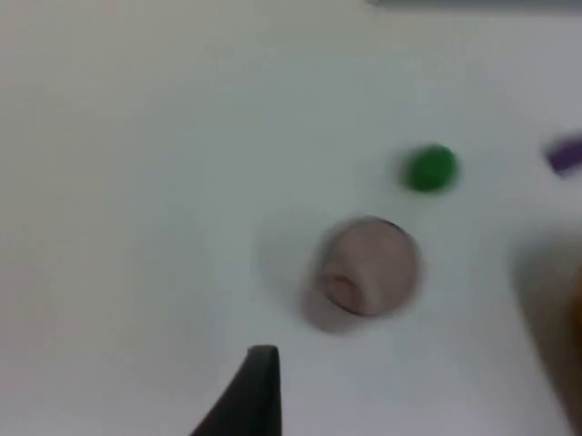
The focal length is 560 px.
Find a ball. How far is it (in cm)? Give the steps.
Position in the image: (429, 167)
Edge pixels: (430, 145), (430, 193)
Size in the image = 193 - 145 = 48 px
Real size ~ 4.1 cm
Distance = focal length * real size / size in the image = 560 * 4.1 / 48 = 47.8 cm
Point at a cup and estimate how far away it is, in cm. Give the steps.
Position in the image: (362, 277)
Edge pixels: (352, 313), (388, 221)
Size in the image = sqrt((388 - 352)**2 + (313 - 221)**2) = 99 px
Real size ~ 6.7 cm
Distance = focal length * real size / size in the image = 560 * 6.7 / 99 = 37.9 cm
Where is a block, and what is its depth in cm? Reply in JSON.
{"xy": [565, 152], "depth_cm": 53.6}
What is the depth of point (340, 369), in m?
0.426
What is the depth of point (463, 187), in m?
0.511
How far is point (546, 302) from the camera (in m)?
0.475
